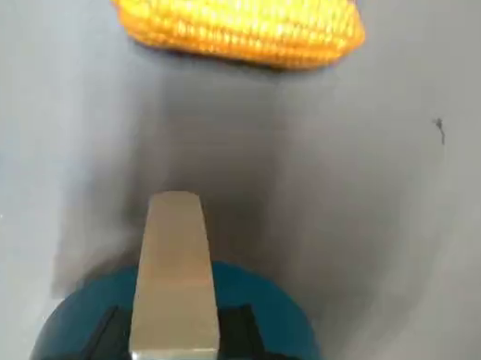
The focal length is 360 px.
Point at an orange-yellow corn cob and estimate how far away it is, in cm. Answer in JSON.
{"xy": [235, 21], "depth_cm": 17.1}
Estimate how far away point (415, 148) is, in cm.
24.7
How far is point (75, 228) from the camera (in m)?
0.258
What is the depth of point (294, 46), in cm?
18.3
